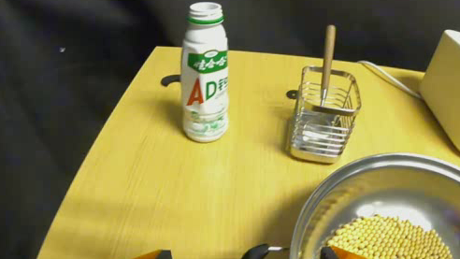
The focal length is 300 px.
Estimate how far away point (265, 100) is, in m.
0.493
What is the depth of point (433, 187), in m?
0.300
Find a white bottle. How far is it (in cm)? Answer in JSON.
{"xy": [205, 41], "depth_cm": 31.3}
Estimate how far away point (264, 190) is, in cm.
34.7
